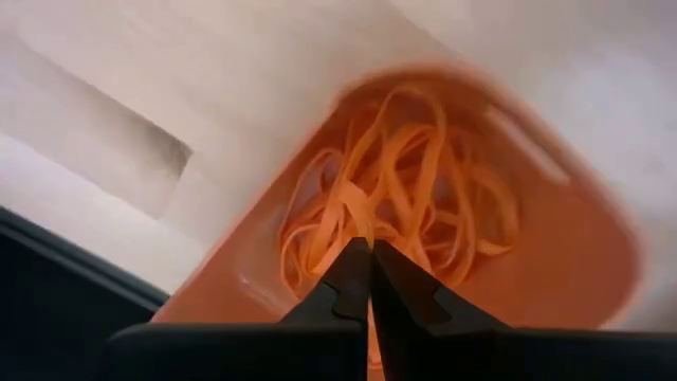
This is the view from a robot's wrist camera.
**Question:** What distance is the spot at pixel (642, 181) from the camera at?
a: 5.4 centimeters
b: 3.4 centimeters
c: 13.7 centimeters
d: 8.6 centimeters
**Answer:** c

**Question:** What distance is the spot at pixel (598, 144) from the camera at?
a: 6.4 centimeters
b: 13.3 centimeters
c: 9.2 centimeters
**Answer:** b

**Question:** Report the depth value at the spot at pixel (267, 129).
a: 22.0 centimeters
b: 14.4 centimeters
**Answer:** b

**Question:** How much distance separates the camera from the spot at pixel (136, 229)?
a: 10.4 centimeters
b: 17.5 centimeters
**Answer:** b

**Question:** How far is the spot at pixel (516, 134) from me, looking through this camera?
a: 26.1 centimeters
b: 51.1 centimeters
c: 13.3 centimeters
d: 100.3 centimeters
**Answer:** c

